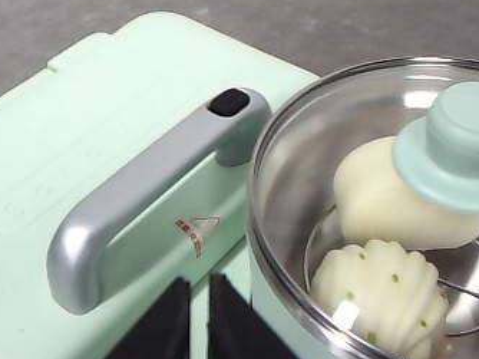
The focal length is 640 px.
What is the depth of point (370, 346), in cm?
20.6
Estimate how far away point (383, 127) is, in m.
0.30
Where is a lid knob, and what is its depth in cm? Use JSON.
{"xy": [463, 155], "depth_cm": 21.4}
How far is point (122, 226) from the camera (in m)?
0.28
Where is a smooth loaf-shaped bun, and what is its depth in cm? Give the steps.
Location: (377, 206)
Edges: (341, 164), (439, 248)
Size in pixels = sqrt((439 - 341)^2 + (248 - 164)^2) = 129 px
Physical size: about 5.6 cm
Depth = focal length * physical size / size in pixels = 640 * 5.6 / 129 = 27.8 cm
